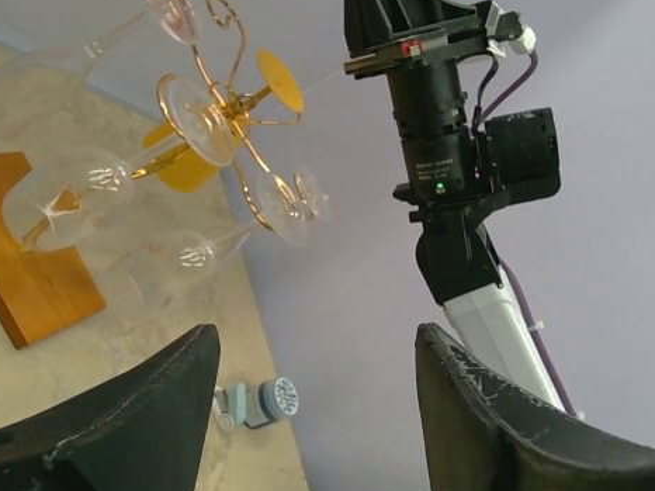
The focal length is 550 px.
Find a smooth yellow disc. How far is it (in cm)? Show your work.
Location: (279, 79)
Opposite edges: (259, 52), (303, 109)
Span in the image = sqrt((303 - 259)^2 + (109 - 52)^2) = 72 px
True span: about 7.2 cm
Depth = focal length * true span / span in the image = 550 * 7.2 / 72 = 55.0 cm
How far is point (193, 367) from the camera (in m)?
0.119
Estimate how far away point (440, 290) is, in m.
0.459
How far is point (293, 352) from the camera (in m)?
0.996
